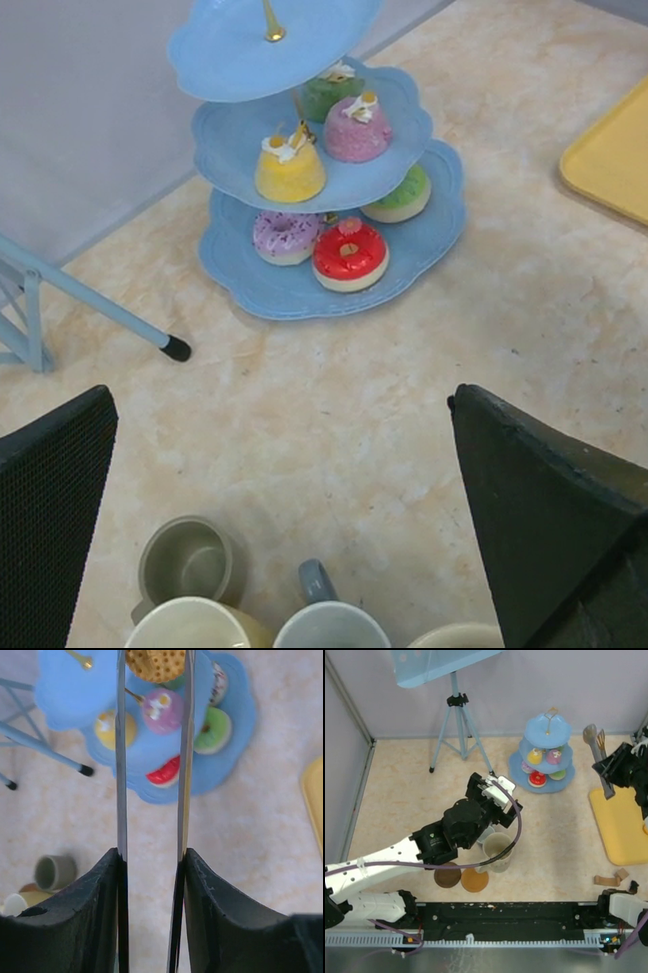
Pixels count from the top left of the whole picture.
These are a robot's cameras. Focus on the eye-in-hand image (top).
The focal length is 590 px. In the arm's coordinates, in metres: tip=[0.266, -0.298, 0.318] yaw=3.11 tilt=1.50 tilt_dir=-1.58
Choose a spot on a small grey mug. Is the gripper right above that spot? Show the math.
Small grey mug: pixel (185, 560)
Going straight down, the gripper lands at: (402, 611)
Offset right in the image ≈ -0.152 m
Offset up in the image ≈ 0.037 m
Image right, in the arm's axes = (cos(yaw), sin(yaw)) = (cos(3.11), sin(3.11)) = (-1.000, 0.032)
Image up, in the arm's axes = (-sin(yaw), cos(yaw)) = (-0.032, -1.000)
Move = offset right * image right + offset up * image up = -0.152 * (-1.000, 0.032) + 0.037 * (-0.032, -1.000) = (0.151, -0.042) m
New position = tip + move = (0.266, -0.298) + (0.151, -0.042) = (0.417, -0.340) m
Distance to move = sqrt(0.151^2 + (-0.042)^2) = 0.157 m
Lined up (within 0.02 m)? 0.157 >= 0.02, so no
